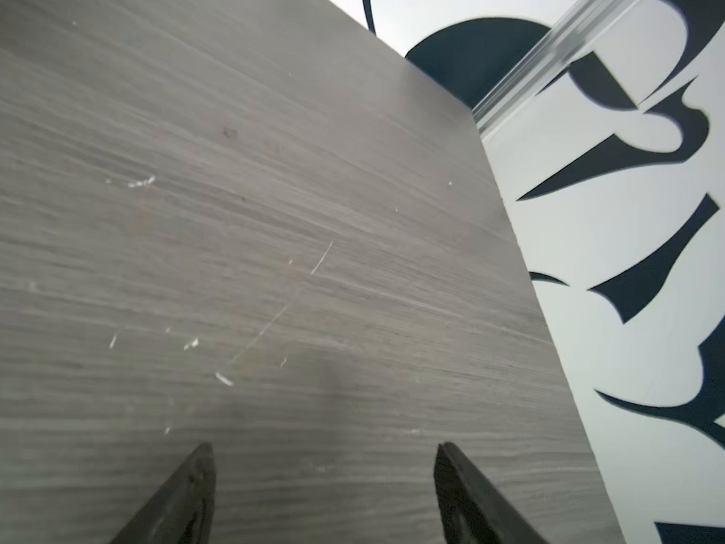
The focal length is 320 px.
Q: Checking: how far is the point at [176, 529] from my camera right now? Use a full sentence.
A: Seen from the camera, the point at [176, 529] lies at a depth of 0.061 metres.
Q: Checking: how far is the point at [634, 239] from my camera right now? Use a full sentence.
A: Seen from the camera, the point at [634, 239] lies at a depth of 0.350 metres.
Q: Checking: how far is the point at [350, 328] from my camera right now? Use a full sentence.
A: Seen from the camera, the point at [350, 328] lies at a depth of 0.167 metres.
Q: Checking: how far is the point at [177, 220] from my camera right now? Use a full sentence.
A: Seen from the camera, the point at [177, 220] lies at a depth of 0.134 metres.
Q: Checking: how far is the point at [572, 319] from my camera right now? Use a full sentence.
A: Seen from the camera, the point at [572, 319] lies at a depth of 0.371 metres.
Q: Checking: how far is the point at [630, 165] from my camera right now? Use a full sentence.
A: Seen from the camera, the point at [630, 165] lies at a depth of 0.371 metres.
